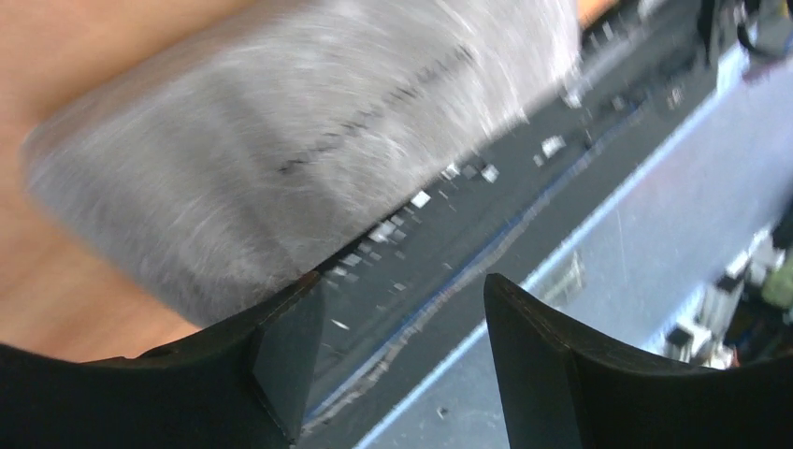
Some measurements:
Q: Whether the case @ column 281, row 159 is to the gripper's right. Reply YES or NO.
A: NO
